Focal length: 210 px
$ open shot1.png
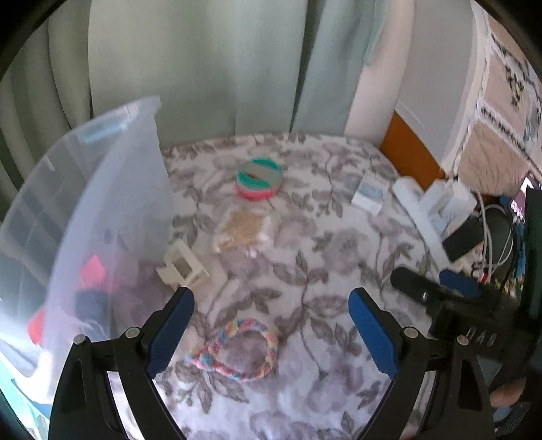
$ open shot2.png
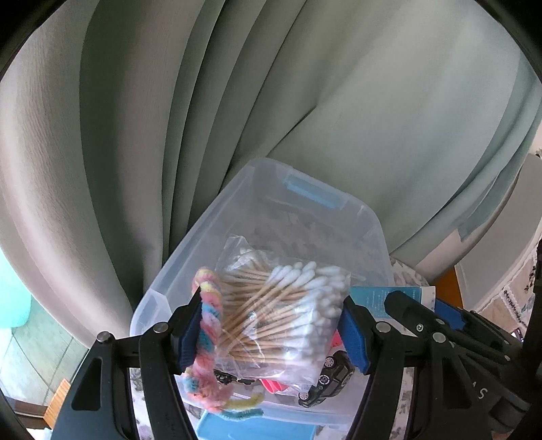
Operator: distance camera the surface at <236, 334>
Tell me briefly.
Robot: Roughly 9.4 centimetres.
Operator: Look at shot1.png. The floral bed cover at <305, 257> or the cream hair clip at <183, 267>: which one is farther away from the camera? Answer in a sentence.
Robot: The floral bed cover is deeper.
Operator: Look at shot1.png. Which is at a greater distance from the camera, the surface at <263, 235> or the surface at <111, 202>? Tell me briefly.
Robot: The surface at <263, 235>, by depth.
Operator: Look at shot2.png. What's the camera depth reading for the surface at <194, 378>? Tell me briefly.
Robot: 7.7 centimetres from the camera.
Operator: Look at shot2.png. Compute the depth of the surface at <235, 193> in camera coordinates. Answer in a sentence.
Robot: Its depth is about 20.6 centimetres.
